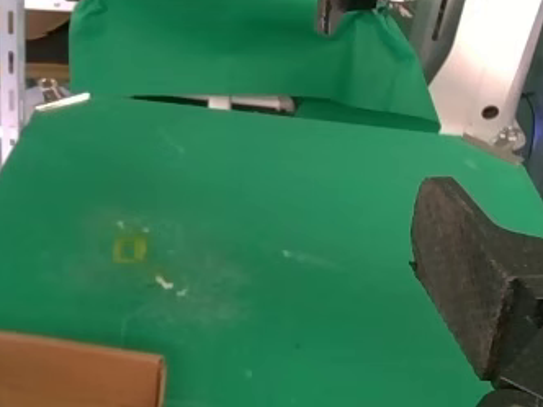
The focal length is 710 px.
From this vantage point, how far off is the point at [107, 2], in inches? The point at [107, 2] sits about 51.7 in away.
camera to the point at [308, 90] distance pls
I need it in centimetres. 147.2 cm from the camera.
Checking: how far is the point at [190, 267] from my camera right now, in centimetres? It's 69.0 cm away.
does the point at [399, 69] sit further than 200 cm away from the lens No.
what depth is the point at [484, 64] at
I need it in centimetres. Maybe 200.5 cm.
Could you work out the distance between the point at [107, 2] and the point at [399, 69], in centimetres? I get 57.7 cm.
